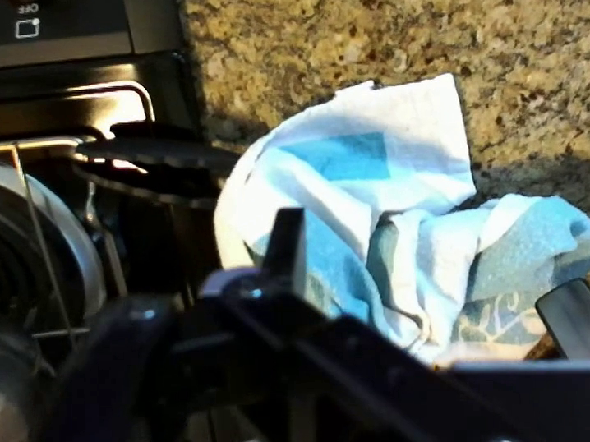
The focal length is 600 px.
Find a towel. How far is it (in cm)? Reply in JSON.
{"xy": [437, 273], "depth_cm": 35.6}
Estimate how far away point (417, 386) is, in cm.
8.3
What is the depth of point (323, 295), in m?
0.32
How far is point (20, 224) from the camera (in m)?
0.39
